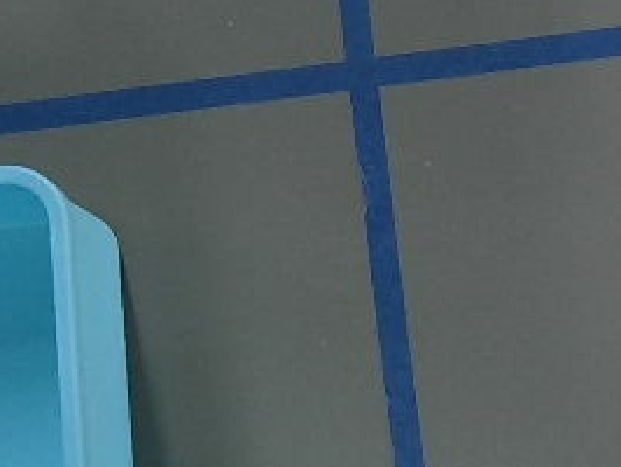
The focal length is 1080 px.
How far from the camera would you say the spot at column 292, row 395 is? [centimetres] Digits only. 37.0
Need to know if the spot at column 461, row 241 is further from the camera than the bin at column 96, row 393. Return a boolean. True
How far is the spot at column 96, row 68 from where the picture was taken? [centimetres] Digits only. 37.3
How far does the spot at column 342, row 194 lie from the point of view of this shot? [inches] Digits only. 14.6
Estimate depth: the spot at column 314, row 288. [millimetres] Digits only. 370
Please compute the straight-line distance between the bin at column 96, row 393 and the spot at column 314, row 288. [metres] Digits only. 0.098
